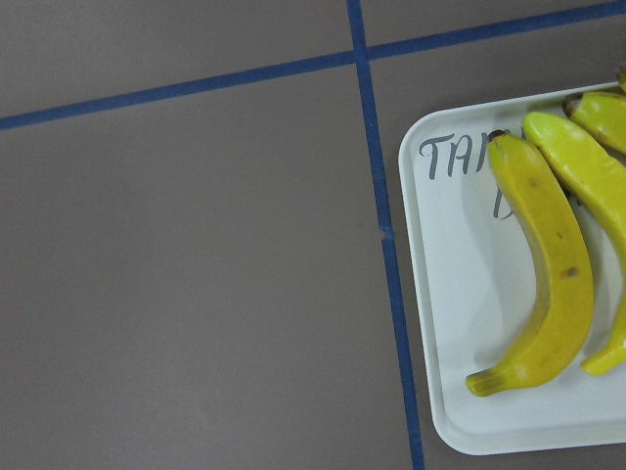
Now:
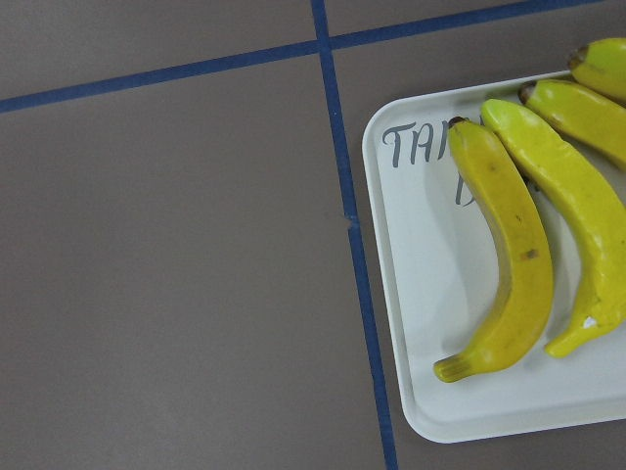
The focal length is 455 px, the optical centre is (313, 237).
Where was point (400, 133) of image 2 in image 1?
[438, 145]
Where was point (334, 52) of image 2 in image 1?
[371, 62]
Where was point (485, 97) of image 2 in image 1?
[528, 109]
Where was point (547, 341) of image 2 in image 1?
[584, 358]
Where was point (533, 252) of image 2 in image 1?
[573, 270]
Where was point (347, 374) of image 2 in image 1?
[379, 384]
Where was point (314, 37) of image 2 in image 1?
[351, 47]
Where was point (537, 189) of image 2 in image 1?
[579, 204]
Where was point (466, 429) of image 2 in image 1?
[497, 442]
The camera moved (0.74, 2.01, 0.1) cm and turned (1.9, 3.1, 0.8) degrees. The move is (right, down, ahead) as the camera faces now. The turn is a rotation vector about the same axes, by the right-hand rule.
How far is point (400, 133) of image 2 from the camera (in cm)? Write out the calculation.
Same point in image 1: (438, 145)
Lens distortion: small
With the camera's turn undone = (438, 145) rotated by (-1.9, -3.1, -0.8) degrees = (410, 160)
Parallax in y = 160 − 133 = 27 px
Pixels from centre = 160 − 237 = -77 px
Depth = (focal length × move down − pixels from centre × move ahead) ÷ parallax = (455 × 2.01 − (-77) × 0.1) ÷ 27 = (914.55 − (-7.7)) ÷ 27 = 922.25 ÷ 27 = 34.2 cm
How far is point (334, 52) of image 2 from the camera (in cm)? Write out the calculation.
Same point in image 1: (371, 62)
Lens distortion: small
With the camera's turn undone = (371, 62) rotated by (-1.9, -3.1, -0.8) degrees = (343, 79)
Parallax in y = 79 − 52 = 27 px
Pixels from centre = 79 − 237 = -158 px
Depth = (focal length × move down − pixels from centre × move ahead) ÷ parallax = (455 × 2.01 − (-158) × 0.1) ÷ 27 = (914.55 − (-15.8)) ÷ 27 = 930.35 ÷ 27 = 34.5 cm
